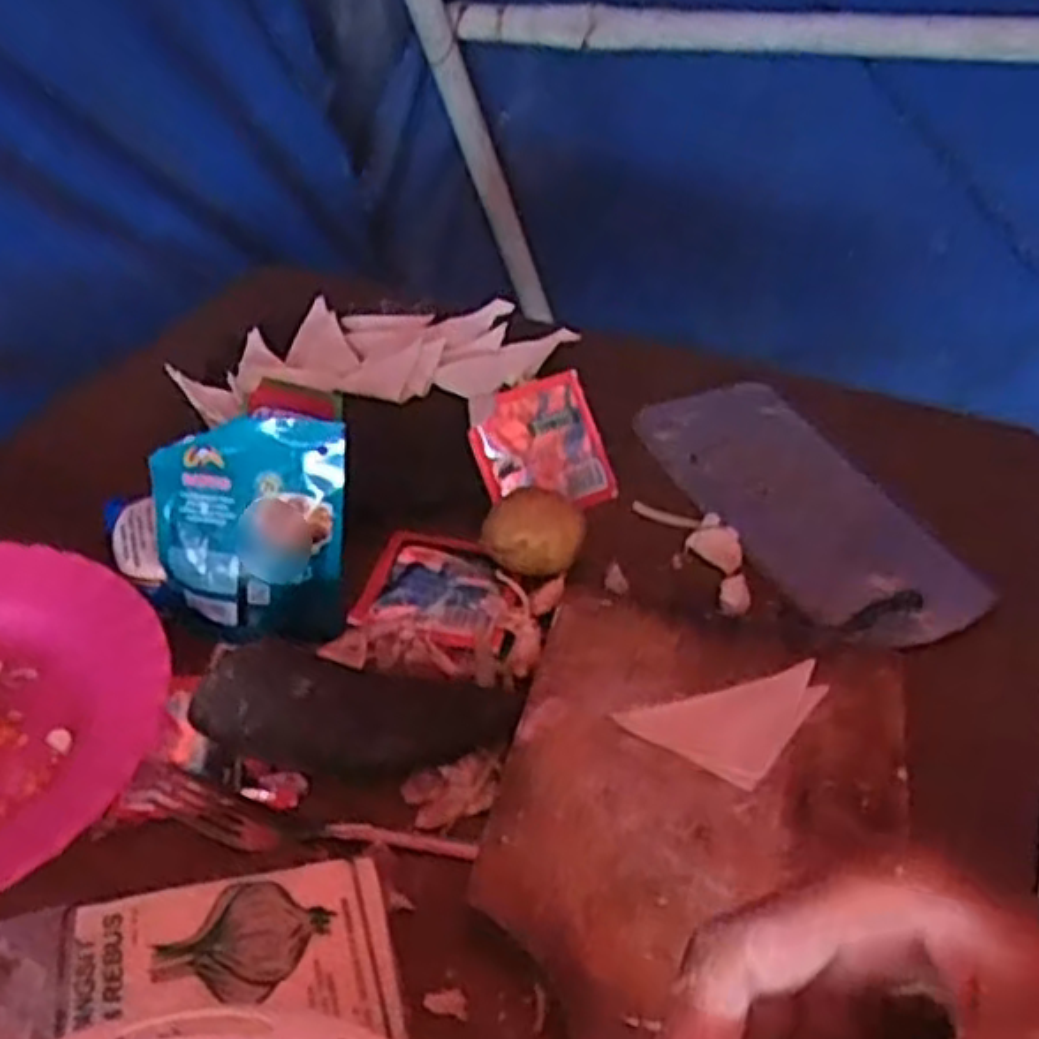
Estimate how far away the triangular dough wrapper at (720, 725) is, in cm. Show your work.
Opposite edges: (635, 737), (827, 685)
True size ~ 8.9 cm
Size in the image = sqrt((827 - 635)**2 + (737 - 685)**2) = 199 px
Focal length ~ 1100 px
Distance from the camera = focal length * true size / size in the image = 1100 * 8.9 / 199 = 49.2 cm
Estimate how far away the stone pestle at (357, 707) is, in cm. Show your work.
Opposite edges: (199, 681), (502, 744)
True size ~ 13.5 cm
Size in the image = sqrt((502 - 199)**2 + (744 - 681)**2) = 309 px
Distance from the camera = focal length * true size / size in the image = 1100 * 13.5 / 309 = 48.1 cm
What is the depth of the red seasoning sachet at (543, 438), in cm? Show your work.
Opposite edges: (539, 378), (584, 508)
True size ~ 7.8 cm
Size in the image = sqrt((584 - 539)**2 + (508 - 378)**2) = 138 px
Distance from the camera = focal length * true size / size in the image = 1100 * 7.8 / 138 = 62.2 cm
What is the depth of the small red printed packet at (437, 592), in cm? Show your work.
Opposite edges: (369, 575), (523, 608)
True size ~ 8.3 cm
Size in the image = sqrt((523 - 369)**2 + (608 - 575)**2) = 157 px
Distance from the camera = focal length * true size / size in the image = 1100 * 8.3 / 157 = 58.2 cm
